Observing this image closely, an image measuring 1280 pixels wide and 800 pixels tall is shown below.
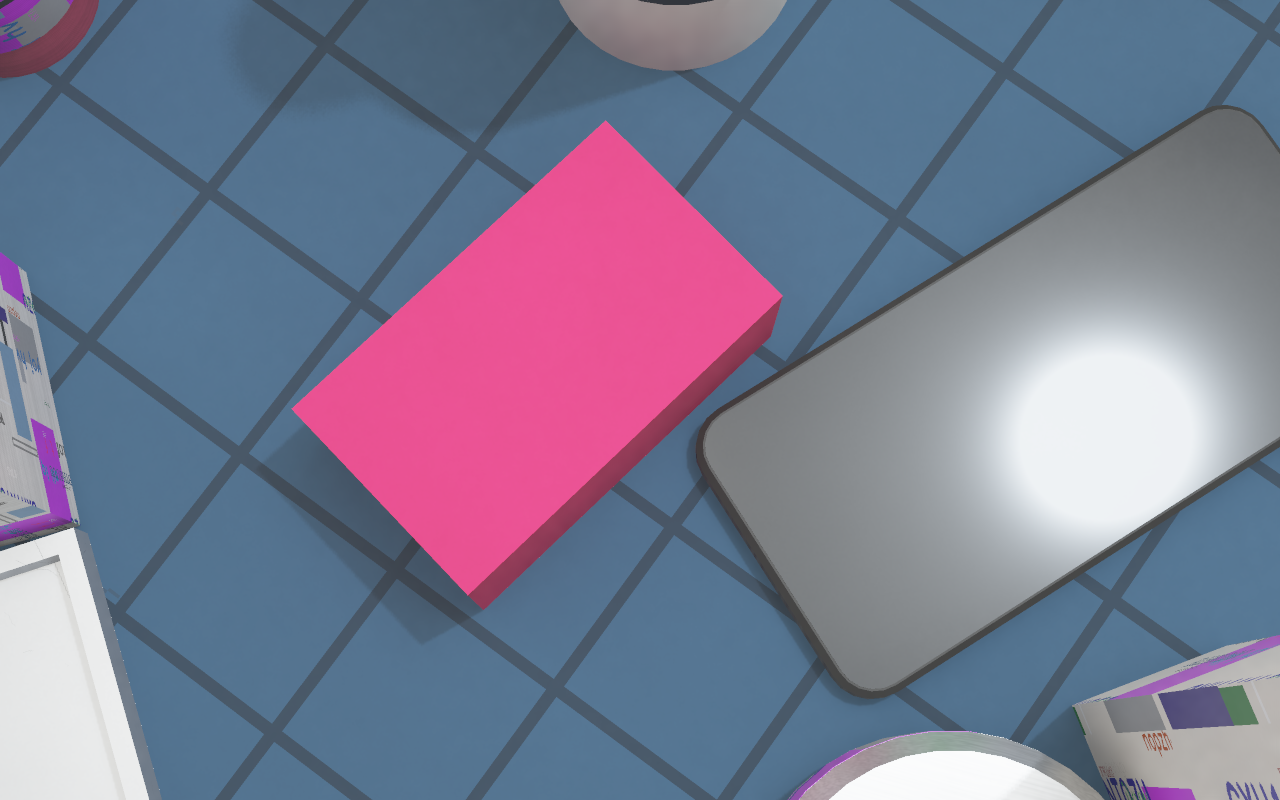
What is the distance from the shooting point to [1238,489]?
17.07 inches

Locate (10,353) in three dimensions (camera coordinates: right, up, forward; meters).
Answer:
(-0.137, 0.010, 0.412)

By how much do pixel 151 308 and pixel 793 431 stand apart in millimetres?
152

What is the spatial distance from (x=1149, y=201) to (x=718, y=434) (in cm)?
11.4

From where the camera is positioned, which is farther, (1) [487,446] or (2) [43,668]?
(2) [43,668]

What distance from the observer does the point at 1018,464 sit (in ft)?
1.40

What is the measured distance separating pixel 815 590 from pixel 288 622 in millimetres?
119

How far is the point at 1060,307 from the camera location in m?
0.43

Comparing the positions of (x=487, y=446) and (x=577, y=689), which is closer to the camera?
(x=487, y=446)

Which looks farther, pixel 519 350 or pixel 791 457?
pixel 791 457

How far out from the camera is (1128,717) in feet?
1.25

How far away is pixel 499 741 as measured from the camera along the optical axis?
423mm

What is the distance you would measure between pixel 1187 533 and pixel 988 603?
51 millimetres

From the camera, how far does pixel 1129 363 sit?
0.43m

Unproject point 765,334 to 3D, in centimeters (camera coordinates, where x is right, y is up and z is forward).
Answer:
(2.8, 1.5, 43.0)

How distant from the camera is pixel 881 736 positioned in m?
0.42

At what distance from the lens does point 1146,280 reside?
1.425ft

